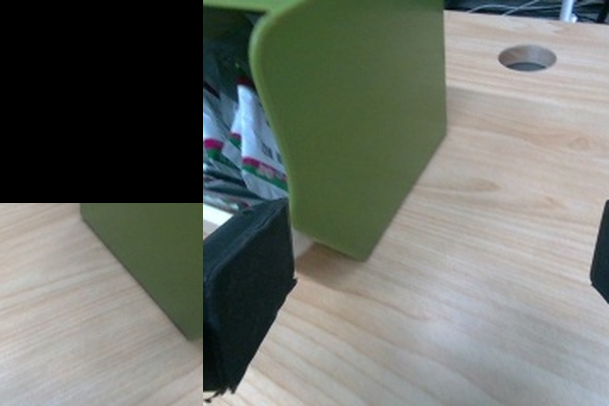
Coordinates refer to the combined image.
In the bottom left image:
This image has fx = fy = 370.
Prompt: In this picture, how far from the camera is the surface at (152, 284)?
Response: 20.6 cm

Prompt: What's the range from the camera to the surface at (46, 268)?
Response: 22.8 cm

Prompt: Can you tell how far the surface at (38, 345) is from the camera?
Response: 19.6 cm

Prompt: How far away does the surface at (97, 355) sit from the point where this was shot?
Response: 19.3 cm

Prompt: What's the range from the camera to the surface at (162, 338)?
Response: 20.0 cm

